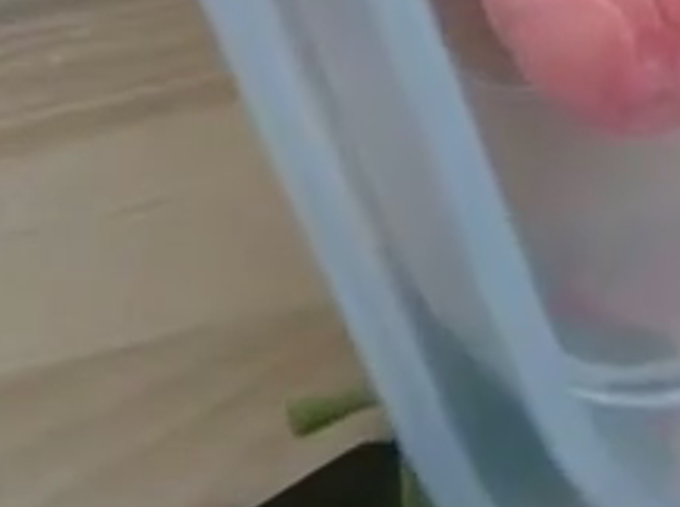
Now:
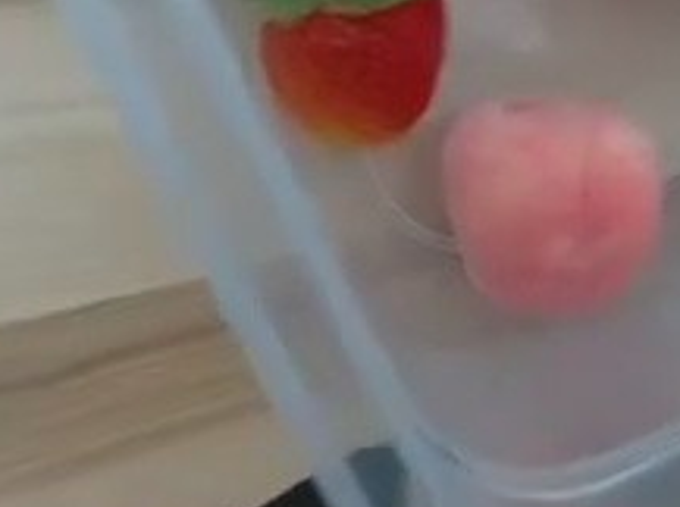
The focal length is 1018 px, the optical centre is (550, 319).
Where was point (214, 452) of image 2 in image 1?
[178, 143]
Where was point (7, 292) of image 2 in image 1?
out of view
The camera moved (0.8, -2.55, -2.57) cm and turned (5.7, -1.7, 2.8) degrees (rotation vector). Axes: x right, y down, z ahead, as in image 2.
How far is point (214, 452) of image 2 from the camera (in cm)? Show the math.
In image 1: (178, 143)
Lens distortion: small
With the camera's turn undone = (178, 143) rotated by (-5.7, 1.7, -2.8) degrees = (210, 264)
Parallax in y = 264 - 452 = -188 px
Pixels from centre = 264 - 319 = -55 px
Depth = (focal length * move down - pixels from centre * move ahead) / parallax = (1018 * (-2.55) - (-55) * (-2.57)) / (-188) = (-2595.9 - 141.35) / (-188) = -2737.25 / (-188) = 14.6 cm
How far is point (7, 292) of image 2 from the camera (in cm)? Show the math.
In image 1: out of view, so can't triangulate
Estimated depth ~ 13.4 cm
